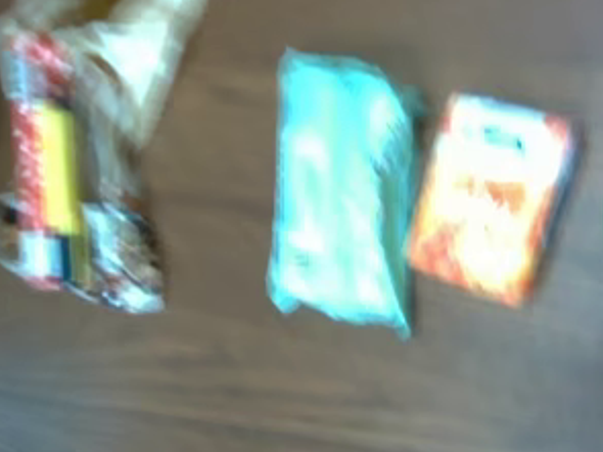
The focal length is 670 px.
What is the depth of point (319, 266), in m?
0.331
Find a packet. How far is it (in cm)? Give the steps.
Location: (505, 146)
Opposite edges: (459, 286), (519, 107)
Span in pixels = sqrt((519 - 459)**2 + (286 - 107)**2) = 189 px
True span ~ 7.9 cm
Depth = focal length * true span / span in pixels = 670 * 7.9 / 189 = 28.0 cm
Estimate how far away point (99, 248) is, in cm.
41.1
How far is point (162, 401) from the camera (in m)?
0.422
